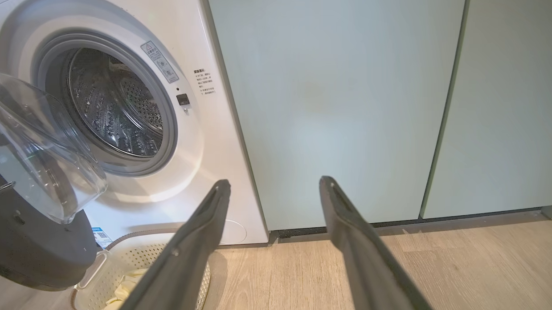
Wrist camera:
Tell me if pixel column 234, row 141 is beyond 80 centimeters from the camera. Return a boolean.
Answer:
False
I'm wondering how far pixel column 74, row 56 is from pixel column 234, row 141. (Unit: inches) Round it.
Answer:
About 16 inches apart.
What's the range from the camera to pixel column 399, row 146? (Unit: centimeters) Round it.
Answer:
Its depth is about 47 centimeters.
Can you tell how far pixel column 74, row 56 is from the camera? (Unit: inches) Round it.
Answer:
Roughly 18 inches.
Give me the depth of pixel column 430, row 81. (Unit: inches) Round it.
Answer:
Approximately 16 inches.
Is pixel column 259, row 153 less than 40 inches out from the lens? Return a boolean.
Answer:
True
